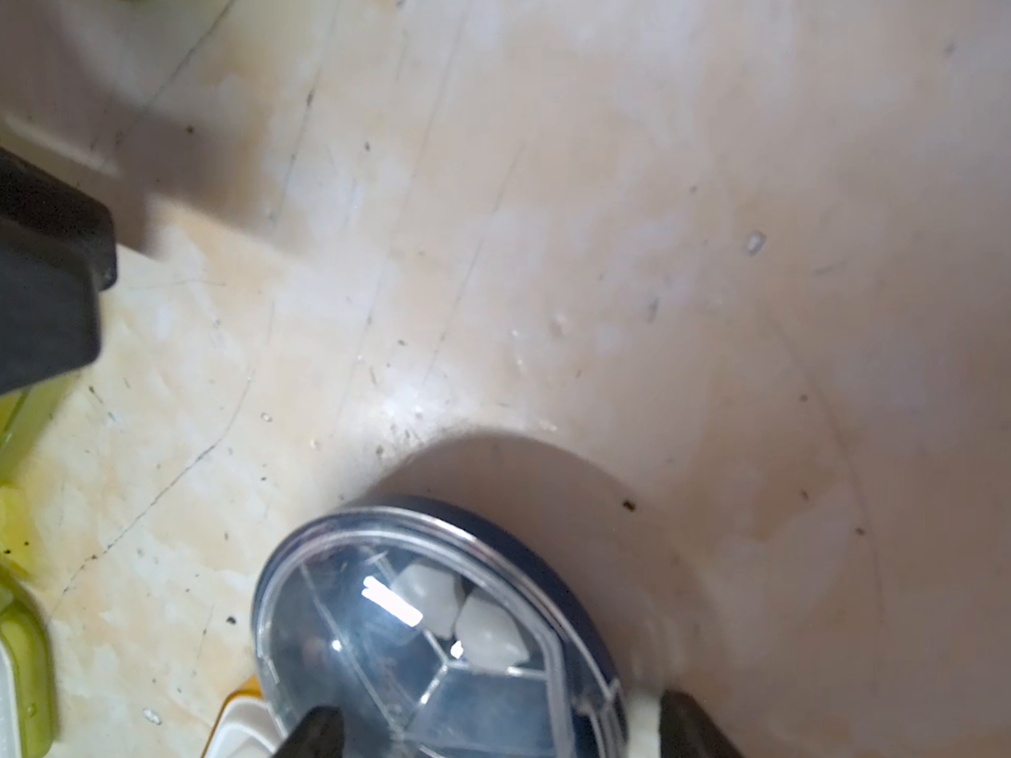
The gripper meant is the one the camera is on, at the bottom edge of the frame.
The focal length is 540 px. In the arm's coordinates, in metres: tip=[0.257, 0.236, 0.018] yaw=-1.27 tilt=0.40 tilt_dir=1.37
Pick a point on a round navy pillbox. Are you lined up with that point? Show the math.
Round navy pillbox: at (438, 675)
Where the gripper would land: (501, 739)
Error right in the picture ≈ -0.012 m
Error up in the picture ≈ 0.008 m
Picture right, in the arm's axes = (cos(yaw), sin(yaw)) = (cos(-1.27), sin(-1.27)) = (0.296, -0.955)
Picture up, in the arm's axes = (-sin(yaw), cos(yaw)) = (0.955, 0.296)
Move = error right × picture right + error up × picture up = -0.012 × (0.296, -0.955) + 0.008 × (0.955, 0.296) = (0.004, 0.014) m
Target = tip + move = (0.257, 0.236) + (0.004, 0.014) = (0.261, 0.250) m
Length of the move = √(0.004² + 0.014²) = 0.015 m
Lined up (within 0.02 m)? 0.015 < 0.02, so yes
